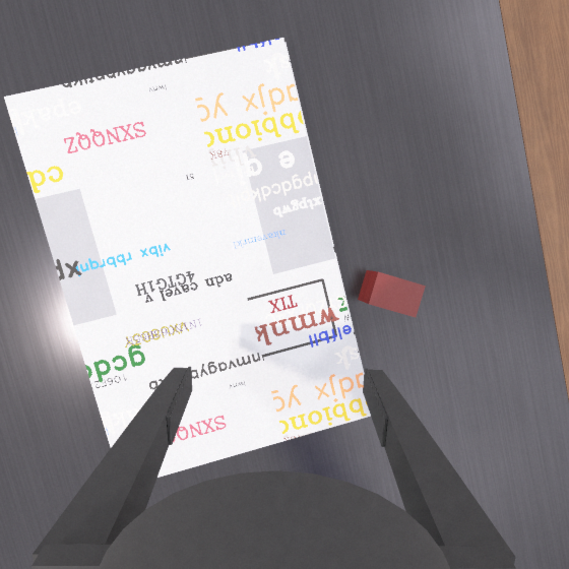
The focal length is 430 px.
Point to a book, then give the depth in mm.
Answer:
[196, 247], 237 mm

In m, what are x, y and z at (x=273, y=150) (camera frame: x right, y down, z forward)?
(-0.006, -0.074, 0.237)

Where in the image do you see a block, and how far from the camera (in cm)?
[391, 293], 24.3 cm

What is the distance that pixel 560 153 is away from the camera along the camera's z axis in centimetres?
100.6

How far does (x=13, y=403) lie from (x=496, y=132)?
1.088ft

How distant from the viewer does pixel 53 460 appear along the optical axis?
25.4 centimetres

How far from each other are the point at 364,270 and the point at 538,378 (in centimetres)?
13.7

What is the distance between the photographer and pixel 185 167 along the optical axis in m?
0.23

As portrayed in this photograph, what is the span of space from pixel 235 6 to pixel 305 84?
58mm

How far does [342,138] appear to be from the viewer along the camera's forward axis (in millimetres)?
256

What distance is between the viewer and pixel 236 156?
0.772ft

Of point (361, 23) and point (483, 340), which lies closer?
point (361, 23)

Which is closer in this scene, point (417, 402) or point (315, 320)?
point (315, 320)

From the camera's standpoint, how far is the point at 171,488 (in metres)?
0.26

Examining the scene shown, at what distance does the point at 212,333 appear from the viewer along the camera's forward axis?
0.791ft

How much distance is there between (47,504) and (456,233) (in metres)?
0.30

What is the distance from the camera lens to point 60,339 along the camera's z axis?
249 mm

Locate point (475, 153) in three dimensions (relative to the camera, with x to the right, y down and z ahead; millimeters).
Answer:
(118, -81, 265)
